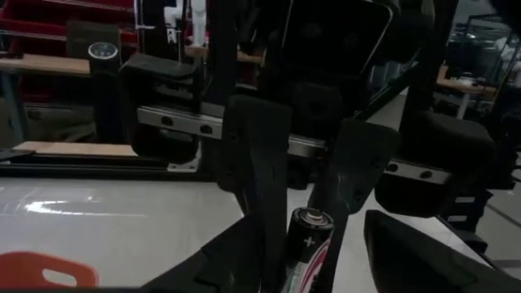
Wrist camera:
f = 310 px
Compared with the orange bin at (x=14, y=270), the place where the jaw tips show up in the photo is higher.
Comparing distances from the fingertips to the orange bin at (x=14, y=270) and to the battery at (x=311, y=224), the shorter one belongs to the battery.
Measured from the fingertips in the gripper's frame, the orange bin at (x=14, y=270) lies 0.242 m to the left, 0.112 m down and 0.116 m forward.
